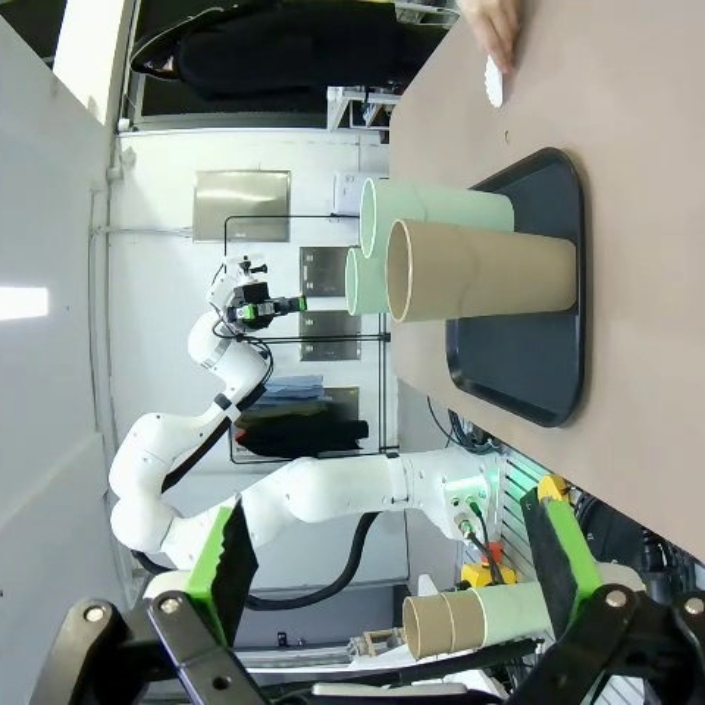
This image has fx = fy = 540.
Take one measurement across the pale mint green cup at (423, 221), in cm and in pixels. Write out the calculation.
True size ≈ 17.0 cm
Opposite edges: (360, 221), (513, 221)
Apparent size = 513 − 360 = 153 px
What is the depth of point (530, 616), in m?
0.651
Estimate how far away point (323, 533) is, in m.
4.839
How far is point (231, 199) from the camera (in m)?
4.404
